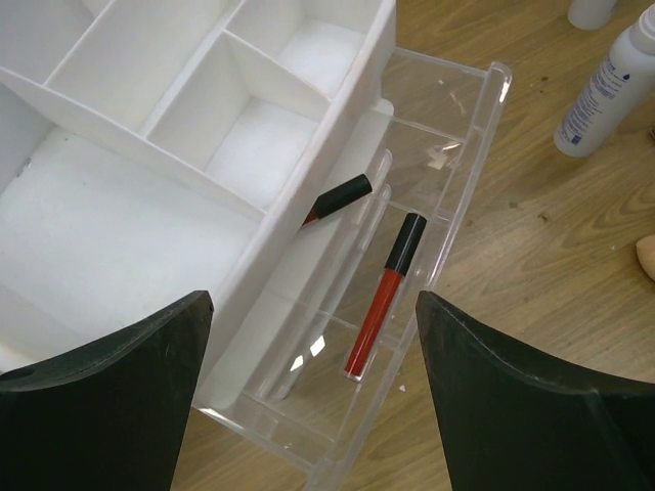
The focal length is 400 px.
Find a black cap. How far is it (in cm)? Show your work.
Pixel: (410, 234)
Opposite edges: (395, 270), (417, 215)
Apparent size = sqrt((417 - 395)**2 + (270 - 215)**2) = 59 px
Real size ~ 3.7 cm
Depth = focal length * real size / apparent size = 400 * 3.7 / 59 = 25.1 cm
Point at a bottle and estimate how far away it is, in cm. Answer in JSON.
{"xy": [624, 79], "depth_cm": 29.9}
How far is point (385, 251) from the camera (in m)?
0.40
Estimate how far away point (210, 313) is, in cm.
15.1
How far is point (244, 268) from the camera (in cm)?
16.5
